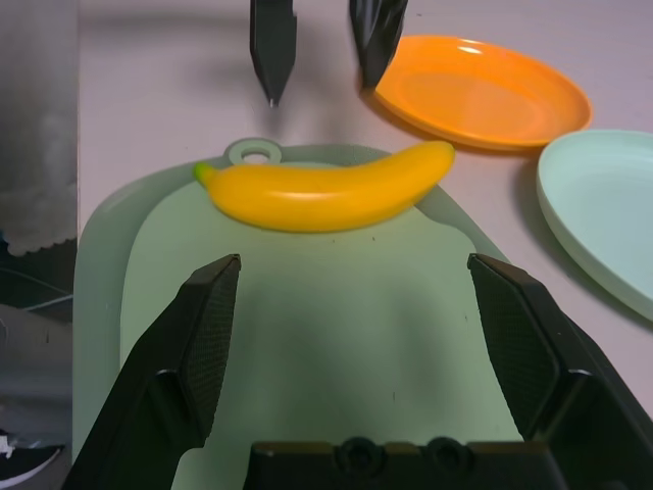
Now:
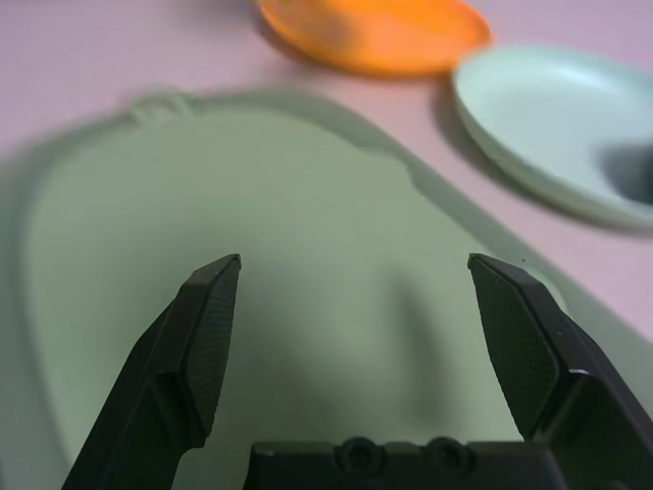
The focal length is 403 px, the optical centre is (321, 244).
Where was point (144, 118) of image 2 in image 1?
[239, 160]
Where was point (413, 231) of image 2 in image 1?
[468, 308]
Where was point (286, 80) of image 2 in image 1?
[372, 135]
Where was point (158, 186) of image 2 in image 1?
[240, 225]
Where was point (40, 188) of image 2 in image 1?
[145, 212]
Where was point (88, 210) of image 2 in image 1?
[178, 239]
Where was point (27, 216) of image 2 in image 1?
[130, 236]
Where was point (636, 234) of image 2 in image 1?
out of view
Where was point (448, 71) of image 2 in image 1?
[537, 144]
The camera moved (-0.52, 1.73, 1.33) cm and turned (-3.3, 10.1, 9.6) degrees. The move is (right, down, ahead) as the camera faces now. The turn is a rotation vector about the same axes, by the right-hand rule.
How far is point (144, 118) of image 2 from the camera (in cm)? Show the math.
Same point in image 1: (239, 160)
Lens distortion: small
Without the rotation = (239, 160) rotated by (3.3, -10.1, -9.6) degrees = (144, 152)
Shift in y = 152 - 118 = 34 px
Pixels from centre = 152 - 244 = -92 px
Depth = (focal length * move down - pixels from centre * move ahead) / shift = (403 * 1.73 - (-92) * 1.33) / 34 = (697.19 - (-122.36)) / 34 = 819.55 / 34 = 24.1 cm
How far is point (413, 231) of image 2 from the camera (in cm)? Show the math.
Same point in image 1: (468, 308)
Lens distortion: small
Without the rotation = (468, 308) rotated by (3.3, -10.1, -9.6) degrees = (397, 264)
Shift in y = 264 - 231 = 33 px
Pixels from centre = 264 - 244 = 20 px
Depth = (focal length * move down - pixels from centre * move ahead) / shift = (403 * 1.73 - 20 * 1.33) / 33 = (697.19 - 26.6) / 33 = 670.59 / 33 = 20.3 cm
